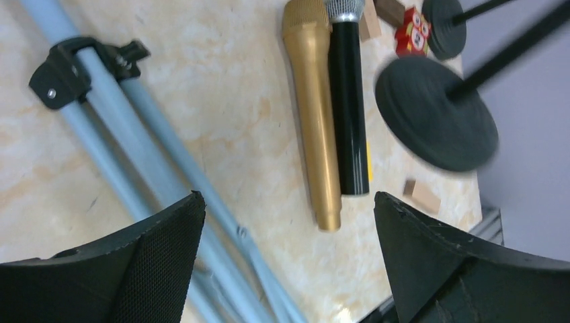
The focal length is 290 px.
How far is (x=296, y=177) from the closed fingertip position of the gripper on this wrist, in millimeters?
160

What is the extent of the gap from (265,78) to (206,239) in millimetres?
167

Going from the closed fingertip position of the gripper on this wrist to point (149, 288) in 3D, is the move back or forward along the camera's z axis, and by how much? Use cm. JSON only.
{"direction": "back", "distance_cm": 6.0}

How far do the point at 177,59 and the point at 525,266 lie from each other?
0.837 feet

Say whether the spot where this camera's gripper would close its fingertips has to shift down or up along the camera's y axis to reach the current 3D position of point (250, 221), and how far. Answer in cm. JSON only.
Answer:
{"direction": "down", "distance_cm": 3.8}

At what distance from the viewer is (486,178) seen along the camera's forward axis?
0.591 metres

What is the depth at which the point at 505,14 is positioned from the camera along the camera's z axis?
1.645 feet

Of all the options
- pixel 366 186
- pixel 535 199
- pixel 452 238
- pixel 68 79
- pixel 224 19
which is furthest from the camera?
pixel 535 199

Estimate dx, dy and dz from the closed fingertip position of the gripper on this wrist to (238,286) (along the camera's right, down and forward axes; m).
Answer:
(-0.037, 0.072, 0.062)

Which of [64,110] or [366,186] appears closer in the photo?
[64,110]

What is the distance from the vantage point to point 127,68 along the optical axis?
7.17 inches

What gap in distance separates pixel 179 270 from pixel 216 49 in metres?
0.207

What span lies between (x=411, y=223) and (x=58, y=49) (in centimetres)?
20.4

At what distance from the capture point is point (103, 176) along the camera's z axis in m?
0.210

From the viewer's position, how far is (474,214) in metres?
0.539

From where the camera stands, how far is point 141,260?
8.4 cm

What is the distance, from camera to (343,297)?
0.345 meters

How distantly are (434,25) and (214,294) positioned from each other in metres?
0.473

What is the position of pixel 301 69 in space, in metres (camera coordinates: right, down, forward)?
(0.011, -0.089, 0.282)

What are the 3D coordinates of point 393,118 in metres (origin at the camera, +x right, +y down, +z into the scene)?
(0.073, -0.031, 0.205)

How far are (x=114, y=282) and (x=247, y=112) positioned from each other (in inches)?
8.64

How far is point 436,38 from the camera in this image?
44.7 centimetres

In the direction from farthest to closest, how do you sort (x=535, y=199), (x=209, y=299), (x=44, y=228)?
1. (x=535, y=199)
2. (x=209, y=299)
3. (x=44, y=228)

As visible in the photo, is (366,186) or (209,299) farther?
(366,186)

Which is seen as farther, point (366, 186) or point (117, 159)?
point (366, 186)

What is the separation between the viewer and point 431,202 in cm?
43.0

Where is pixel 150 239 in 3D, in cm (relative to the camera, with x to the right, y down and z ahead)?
(-4.4, 2.4, 9.0)
